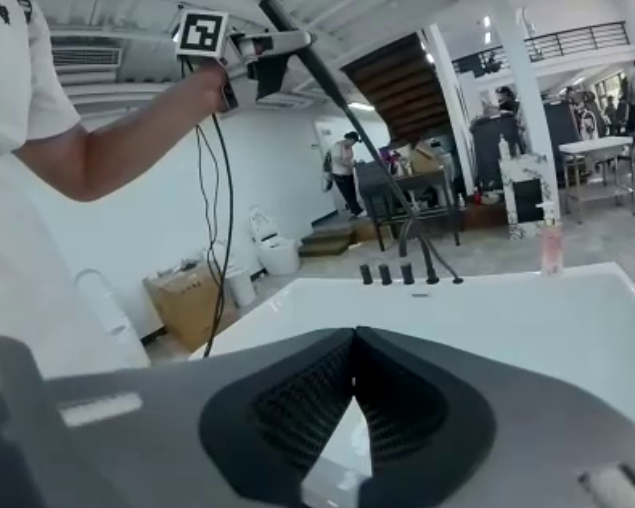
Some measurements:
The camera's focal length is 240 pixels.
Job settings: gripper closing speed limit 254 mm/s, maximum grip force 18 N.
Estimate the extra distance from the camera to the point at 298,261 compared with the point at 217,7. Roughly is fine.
2.1 meters

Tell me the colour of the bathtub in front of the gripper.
White

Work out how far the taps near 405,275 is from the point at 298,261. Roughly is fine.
2.5 meters

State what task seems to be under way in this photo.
Handling bathtub fixtures with hand-held grippers

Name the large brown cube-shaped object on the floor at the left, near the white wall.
It is a cardboard box.

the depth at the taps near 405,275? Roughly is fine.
1.0 meters

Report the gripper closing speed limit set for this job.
The gripper closing speed limit is 254 mm/s.

